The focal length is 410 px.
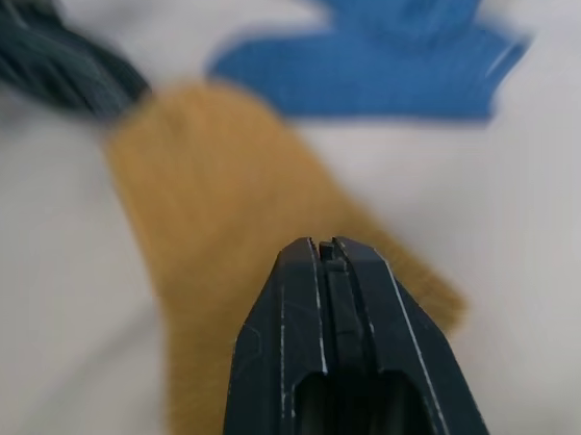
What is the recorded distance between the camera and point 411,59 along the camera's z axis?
0.684ft

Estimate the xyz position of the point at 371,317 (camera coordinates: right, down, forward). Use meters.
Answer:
(0.012, 0.016, 0.064)

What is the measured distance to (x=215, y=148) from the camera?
0.464ft

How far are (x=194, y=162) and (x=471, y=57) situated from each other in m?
0.153

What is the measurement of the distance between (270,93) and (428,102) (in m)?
0.076

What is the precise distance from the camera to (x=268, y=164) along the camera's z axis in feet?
0.441

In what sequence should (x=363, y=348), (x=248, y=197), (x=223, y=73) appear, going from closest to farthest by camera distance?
(x=363, y=348)
(x=248, y=197)
(x=223, y=73)

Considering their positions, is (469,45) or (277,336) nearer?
(277,336)

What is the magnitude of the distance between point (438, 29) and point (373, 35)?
0.109ft

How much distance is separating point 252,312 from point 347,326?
0.051ft

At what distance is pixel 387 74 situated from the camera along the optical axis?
0.204 meters

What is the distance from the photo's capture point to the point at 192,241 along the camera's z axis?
126mm

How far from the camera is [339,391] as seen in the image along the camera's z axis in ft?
0.194

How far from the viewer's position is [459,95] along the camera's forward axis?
0.195 metres

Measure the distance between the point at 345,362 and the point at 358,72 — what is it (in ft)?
0.576

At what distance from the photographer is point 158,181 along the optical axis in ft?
0.454

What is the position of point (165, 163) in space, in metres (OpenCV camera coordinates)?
(-0.044, -0.019, 0.142)

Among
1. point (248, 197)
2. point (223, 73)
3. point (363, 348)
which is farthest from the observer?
point (223, 73)

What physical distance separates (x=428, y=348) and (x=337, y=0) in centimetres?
24.2

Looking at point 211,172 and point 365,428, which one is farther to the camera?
point 211,172

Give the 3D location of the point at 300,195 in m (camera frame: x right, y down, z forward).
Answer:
(0.003, -0.007, 0.129)

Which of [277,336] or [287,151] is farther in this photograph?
[287,151]

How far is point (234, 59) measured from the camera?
0.675 feet
